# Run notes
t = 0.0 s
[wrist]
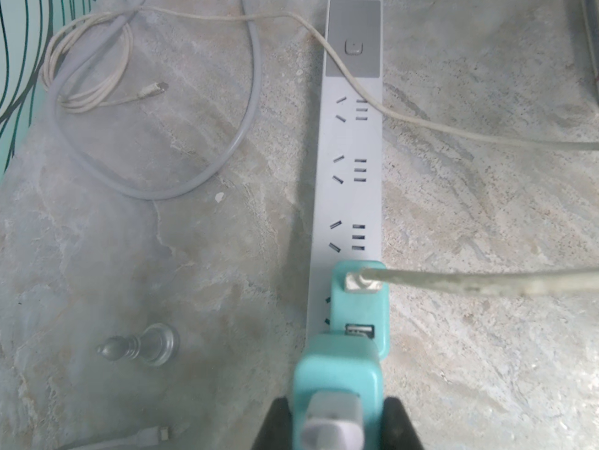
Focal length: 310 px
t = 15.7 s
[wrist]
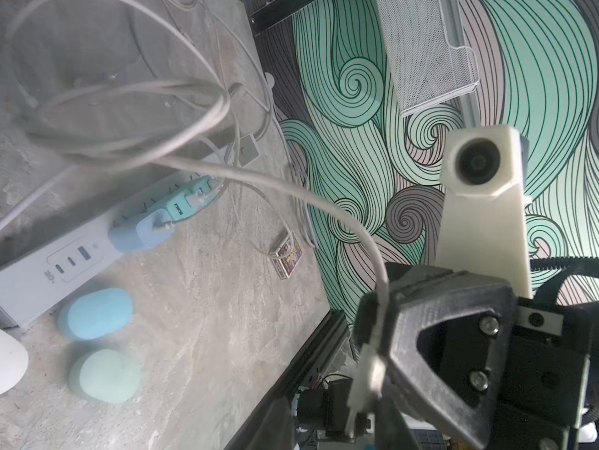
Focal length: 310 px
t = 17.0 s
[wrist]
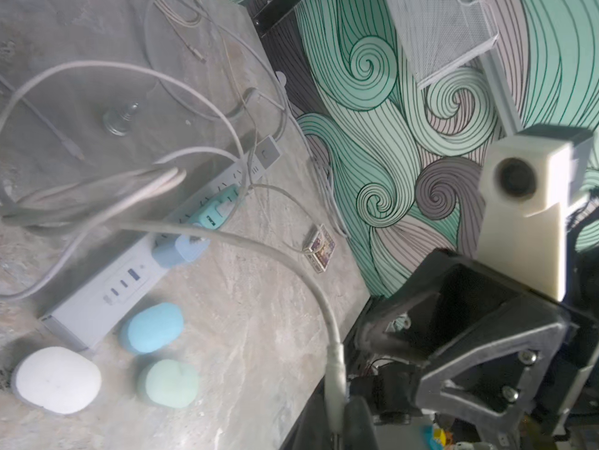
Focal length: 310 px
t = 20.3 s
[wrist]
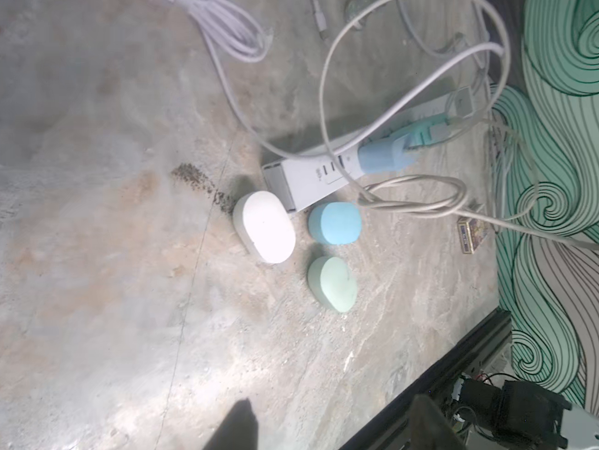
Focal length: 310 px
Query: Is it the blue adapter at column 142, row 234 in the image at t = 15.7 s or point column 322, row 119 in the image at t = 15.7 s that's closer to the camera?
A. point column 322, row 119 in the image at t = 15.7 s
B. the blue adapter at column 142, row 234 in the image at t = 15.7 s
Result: B
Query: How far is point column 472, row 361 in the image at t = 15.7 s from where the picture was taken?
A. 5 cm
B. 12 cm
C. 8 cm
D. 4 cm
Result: B
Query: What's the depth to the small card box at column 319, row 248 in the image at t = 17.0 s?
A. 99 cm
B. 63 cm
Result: B
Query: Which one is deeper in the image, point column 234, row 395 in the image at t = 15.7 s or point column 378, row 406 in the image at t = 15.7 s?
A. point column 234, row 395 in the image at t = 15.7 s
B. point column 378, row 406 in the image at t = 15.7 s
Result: A
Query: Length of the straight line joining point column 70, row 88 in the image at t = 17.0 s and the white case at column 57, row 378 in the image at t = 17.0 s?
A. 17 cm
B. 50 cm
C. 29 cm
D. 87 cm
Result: C
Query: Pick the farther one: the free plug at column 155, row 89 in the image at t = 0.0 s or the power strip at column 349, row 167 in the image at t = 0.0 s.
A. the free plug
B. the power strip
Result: A
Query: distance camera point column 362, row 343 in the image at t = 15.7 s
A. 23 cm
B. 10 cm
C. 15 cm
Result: B
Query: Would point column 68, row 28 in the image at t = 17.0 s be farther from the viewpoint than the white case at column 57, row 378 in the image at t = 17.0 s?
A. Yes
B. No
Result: A
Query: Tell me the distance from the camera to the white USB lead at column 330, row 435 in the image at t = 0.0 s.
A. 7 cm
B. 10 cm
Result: A
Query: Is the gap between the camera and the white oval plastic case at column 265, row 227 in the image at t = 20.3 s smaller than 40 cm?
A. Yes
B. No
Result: A
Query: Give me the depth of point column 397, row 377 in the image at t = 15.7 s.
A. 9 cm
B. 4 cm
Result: A
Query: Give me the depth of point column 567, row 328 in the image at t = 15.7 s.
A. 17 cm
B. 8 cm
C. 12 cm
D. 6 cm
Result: C
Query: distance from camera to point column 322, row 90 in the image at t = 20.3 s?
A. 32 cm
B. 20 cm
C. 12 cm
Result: A
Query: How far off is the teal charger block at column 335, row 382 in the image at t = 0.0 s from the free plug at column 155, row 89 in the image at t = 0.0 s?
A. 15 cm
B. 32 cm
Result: B
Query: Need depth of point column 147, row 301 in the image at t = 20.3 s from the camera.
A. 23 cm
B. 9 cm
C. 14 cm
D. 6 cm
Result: A
